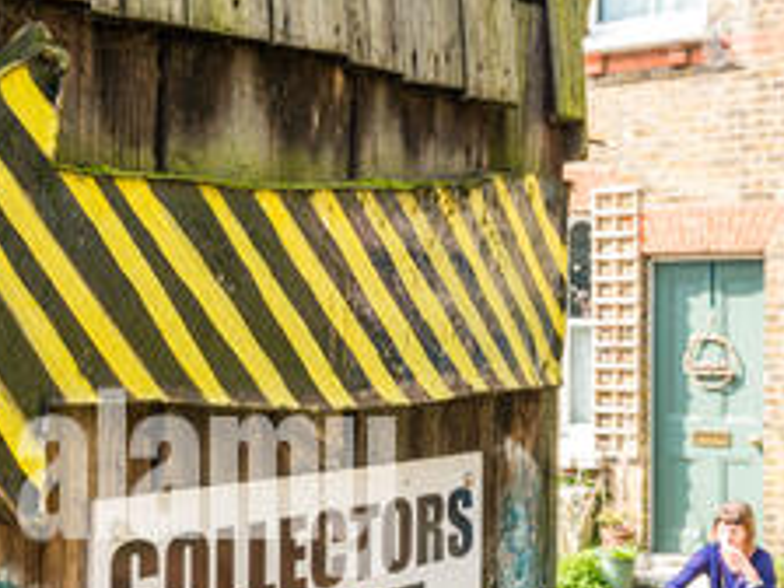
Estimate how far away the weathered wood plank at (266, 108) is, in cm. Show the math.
Edges: (160, 108), (349, 108)
Actual size ≈ 28.9 cm
Size in the image = 349 - 160 = 189 px
Focal length ≈ 1680 px
Depth = focal length * actual size / size in the image = 1680 * 28.9 / 189 = 256.9 cm
